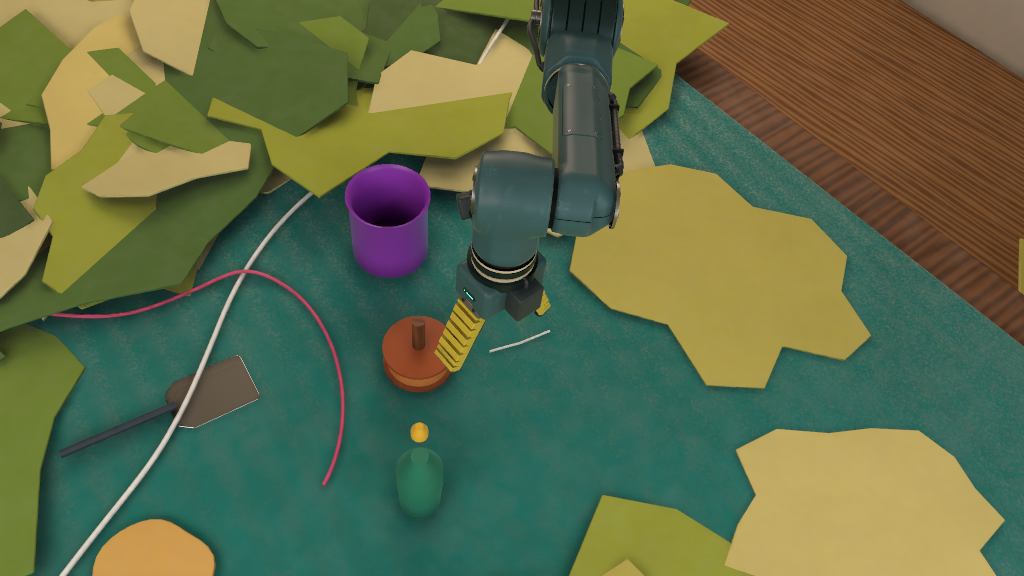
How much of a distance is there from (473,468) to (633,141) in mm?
765

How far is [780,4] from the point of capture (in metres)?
3.334

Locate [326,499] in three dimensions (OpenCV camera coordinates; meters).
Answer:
(-0.267, 0.305, 1.215)

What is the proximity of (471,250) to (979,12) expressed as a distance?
317.1 centimetres

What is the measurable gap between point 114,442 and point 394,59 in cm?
91.8

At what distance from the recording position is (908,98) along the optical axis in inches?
120.99

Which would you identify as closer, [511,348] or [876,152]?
[511,348]

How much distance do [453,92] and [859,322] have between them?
2.885 feet

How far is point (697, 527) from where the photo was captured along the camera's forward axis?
1236 millimetres

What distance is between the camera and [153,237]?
142.2 centimetres

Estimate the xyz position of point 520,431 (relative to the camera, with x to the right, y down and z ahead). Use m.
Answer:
(0.013, 0.222, 1.303)

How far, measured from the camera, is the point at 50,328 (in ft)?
4.380

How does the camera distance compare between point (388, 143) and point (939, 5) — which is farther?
point (939, 5)

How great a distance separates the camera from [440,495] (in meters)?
1.202

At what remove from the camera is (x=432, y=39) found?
177.7cm

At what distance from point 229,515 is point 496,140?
0.833 m

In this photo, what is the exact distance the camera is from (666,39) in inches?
71.73

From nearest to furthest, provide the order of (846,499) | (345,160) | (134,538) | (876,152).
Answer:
1. (134,538)
2. (846,499)
3. (345,160)
4. (876,152)

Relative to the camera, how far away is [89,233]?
1.404 metres

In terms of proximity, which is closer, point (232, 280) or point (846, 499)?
point (846, 499)

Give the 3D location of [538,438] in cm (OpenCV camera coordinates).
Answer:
(4.1, 23.2, 129.9)

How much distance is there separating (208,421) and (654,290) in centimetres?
75.9

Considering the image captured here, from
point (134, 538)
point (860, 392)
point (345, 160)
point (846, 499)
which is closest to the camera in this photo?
point (134, 538)
